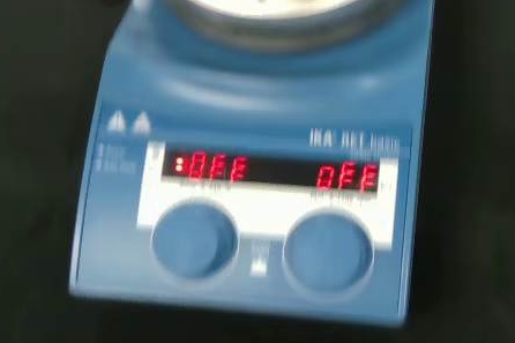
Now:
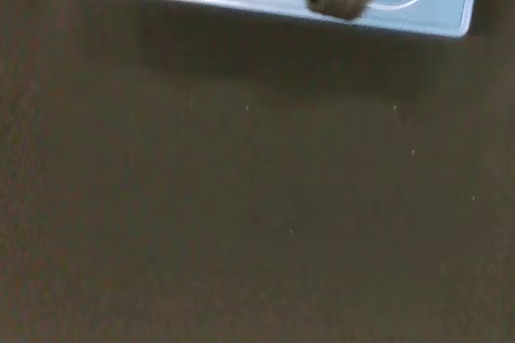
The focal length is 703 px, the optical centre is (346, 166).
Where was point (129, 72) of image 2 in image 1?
out of view
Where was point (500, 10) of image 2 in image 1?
[442, 296]
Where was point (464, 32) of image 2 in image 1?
[402, 321]
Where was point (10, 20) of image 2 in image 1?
out of view
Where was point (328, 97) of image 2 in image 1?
out of view
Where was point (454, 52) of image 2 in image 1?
[400, 339]
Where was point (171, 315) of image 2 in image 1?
out of view
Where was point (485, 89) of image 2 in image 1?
out of view
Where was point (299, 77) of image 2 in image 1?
out of view
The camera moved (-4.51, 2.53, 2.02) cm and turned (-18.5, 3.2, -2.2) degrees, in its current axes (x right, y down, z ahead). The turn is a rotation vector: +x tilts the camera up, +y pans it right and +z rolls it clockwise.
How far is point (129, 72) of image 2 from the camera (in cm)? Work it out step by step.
In image 1: out of view, so can't triangulate
Depth by eye ≈ 32.7 cm
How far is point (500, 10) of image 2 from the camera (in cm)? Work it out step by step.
In image 1: (442, 296)
Lens distortion: small
Corrected for the turn = (442, 296) rotated by (18.5, -3.2, 2.2) degrees = (401, 70)
Shift in x = 401 − 500 = -99 px
Pixels from centre = 401 − 346 = 55 px
Depth = (focal length × move right − pixels from centre × move ahead) ÷ shift = (703 × (-4.51) − 55 × 2.02) ÷ (-99) = (-3170.53 − 111.1) ÷ (-99) = -3281.63 ÷ (-99) = 33.1 cm
